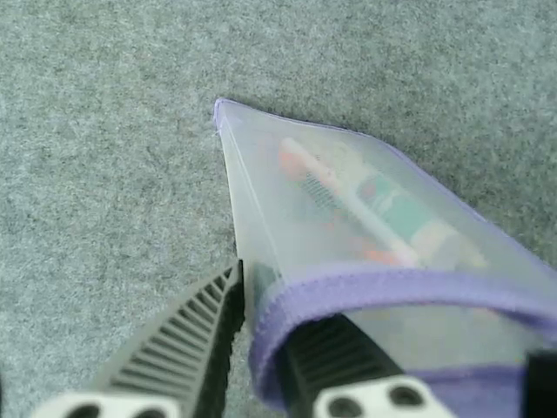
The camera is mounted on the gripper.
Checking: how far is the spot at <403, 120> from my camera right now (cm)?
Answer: about 30 cm
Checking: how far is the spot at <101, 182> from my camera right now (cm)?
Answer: about 27 cm
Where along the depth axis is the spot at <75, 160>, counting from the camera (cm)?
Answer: about 27 cm
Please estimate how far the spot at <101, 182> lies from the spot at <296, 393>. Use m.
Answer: about 0.23 m
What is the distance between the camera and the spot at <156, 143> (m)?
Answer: about 0.28 m
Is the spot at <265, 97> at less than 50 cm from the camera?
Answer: yes
